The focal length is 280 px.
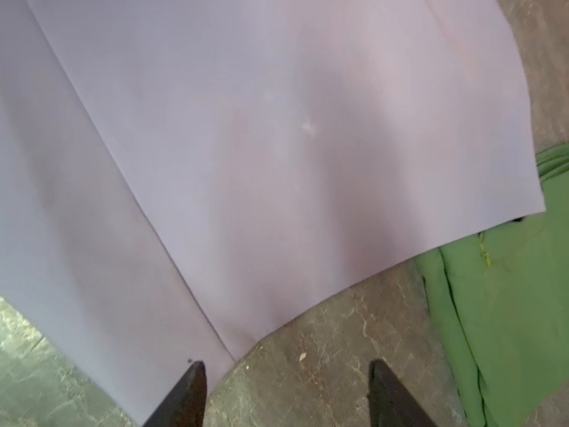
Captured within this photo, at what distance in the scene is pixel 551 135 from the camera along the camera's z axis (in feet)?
1.011

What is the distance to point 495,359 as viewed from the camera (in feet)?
0.763

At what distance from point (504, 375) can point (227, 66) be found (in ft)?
1.023

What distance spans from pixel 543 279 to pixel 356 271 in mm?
184

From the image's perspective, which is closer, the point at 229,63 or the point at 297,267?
the point at 229,63

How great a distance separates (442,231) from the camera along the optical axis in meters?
0.226

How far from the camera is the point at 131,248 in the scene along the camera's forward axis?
0.519 ft

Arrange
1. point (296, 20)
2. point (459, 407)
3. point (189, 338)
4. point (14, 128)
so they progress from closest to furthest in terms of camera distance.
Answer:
1. point (14, 128)
2. point (189, 338)
3. point (296, 20)
4. point (459, 407)

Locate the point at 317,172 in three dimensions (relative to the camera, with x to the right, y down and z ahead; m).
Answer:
(0.023, -0.027, 0.201)

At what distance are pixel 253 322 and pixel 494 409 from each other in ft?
0.728

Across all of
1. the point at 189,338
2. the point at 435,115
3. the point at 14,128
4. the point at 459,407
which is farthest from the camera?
the point at 459,407

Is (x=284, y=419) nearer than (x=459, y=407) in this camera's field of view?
Yes

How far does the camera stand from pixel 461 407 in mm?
265

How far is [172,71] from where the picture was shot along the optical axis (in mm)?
164

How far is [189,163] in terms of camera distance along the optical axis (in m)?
0.169

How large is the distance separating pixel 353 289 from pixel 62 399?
0.188 meters

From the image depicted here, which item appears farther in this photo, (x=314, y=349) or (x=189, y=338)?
(x=314, y=349)

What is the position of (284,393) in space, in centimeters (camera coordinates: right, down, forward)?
(0.0, 11.8, 19.6)

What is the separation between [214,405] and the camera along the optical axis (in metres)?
0.178

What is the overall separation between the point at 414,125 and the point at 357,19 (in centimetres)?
8.4

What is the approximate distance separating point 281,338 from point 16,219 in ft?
0.530

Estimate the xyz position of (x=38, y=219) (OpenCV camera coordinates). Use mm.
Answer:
(-124, 3, 142)

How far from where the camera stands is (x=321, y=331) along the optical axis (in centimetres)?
20.6
